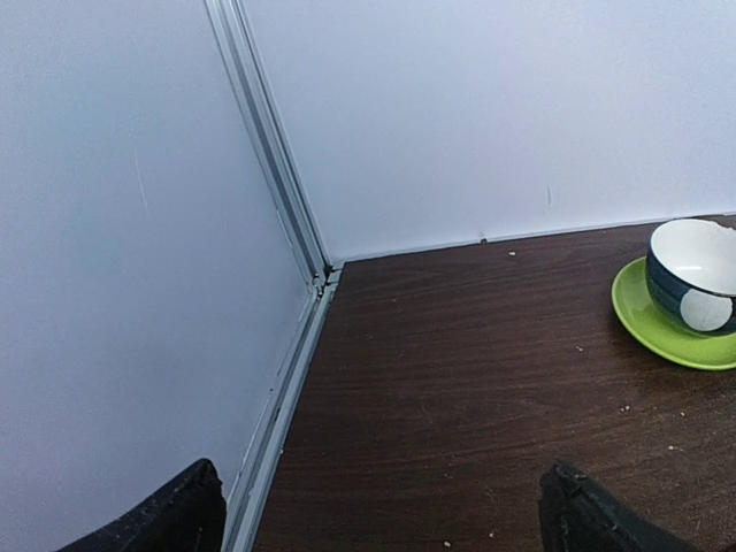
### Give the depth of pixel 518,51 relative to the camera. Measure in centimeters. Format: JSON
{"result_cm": 34.4}

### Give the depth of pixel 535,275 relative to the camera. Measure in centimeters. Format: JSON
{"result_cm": 36.9}

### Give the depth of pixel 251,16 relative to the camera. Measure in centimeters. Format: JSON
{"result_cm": 34.7}

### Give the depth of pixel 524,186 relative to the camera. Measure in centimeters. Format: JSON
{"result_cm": 42.9}

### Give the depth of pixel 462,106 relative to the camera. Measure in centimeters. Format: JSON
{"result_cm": 38.8}

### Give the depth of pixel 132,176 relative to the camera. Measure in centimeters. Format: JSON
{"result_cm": 22.2}

